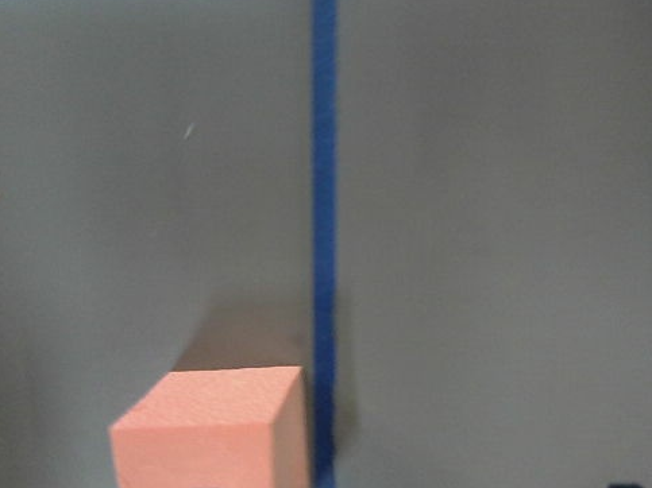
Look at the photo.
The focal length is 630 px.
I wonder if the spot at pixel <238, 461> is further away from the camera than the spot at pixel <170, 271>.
no
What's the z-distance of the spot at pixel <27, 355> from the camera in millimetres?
Close to 282 mm.
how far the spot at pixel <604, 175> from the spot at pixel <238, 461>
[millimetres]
~179 mm
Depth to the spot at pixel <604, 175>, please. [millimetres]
Maybe 247 mm.
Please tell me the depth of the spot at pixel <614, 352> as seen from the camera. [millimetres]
Looks like 257 mm.
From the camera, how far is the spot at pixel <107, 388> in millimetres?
281 mm.
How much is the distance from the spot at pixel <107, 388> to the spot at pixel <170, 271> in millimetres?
Estimated: 62 mm.
